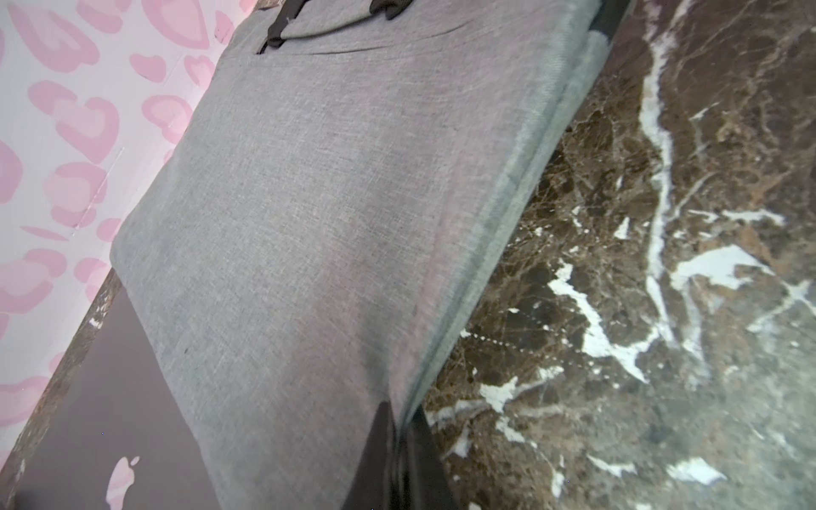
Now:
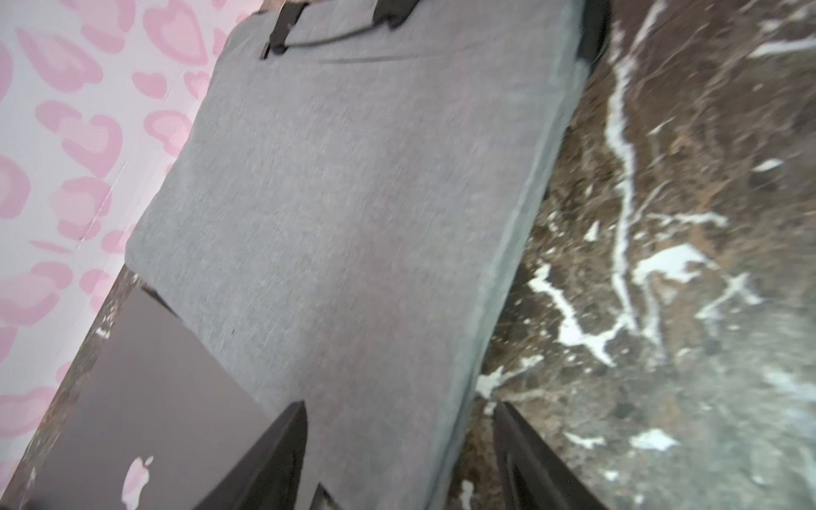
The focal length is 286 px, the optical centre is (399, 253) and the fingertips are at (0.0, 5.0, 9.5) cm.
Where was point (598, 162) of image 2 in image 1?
[630, 151]
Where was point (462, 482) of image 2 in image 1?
[469, 504]
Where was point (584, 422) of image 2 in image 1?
[611, 445]
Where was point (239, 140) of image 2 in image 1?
[224, 138]
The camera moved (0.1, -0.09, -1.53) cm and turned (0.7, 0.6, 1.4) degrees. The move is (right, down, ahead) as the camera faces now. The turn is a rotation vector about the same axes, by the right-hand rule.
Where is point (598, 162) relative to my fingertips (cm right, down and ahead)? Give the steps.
Match in image 1: (630, 151)
Lens distortion: small
Without the rotation = (630, 151) rotated by (-0.7, -0.6, -1.4) degrees = (622, 150)
Disparity in x = 622 - 598 = 24 px
Pixels from centre = 622 - 399 = 223 px
Depth = (focal length * move right - pixels from centre * move ahead) / disparity = (286 * 0.1 - 223 * (-1.53)) / 24 = (28.6 - (-341.19)) / 24 = 369.79 / 24 = 15.4 cm
Right of the camera ~ 10.7 cm
Down from the camera ~ -4.6 cm
From the fingertips = (right, down, depth) - fingertips = (10.7, -4.6, 15.4) - (0.0, 5.0, 9.5) = (10.7, -9.6, 5.9) cm
Between the fingers? no
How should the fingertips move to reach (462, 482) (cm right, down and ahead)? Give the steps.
Match in image 1: (469, 504)
Lens distortion: small
Without the rotation = (469, 504) rotated by (-0.7, -0.6, -1.4) degrees = (473, 508)
Disparity in y = 508 - 482 = 26 px
Pixels from centre = 508 - 253 = 255 px
Depth = (focal length * move down - pixels from centre * move ahead) / disparity = (286 * (-0.09) - 255 * (-1.53)) / 26 = (-25.74 - (-390.15)) / 26 = 364.41 / 26 = 14.0 cm
Right of the camera ~ 3.1 cm
Down from the camera ~ 10.5 cm
From the fingertips = (right, down, depth) - fingertips = (3.1, 10.5, 14.0) - (0.0, 5.0, 9.5) = (3.1, 5.5, 4.5) cm
Between the fingers? no
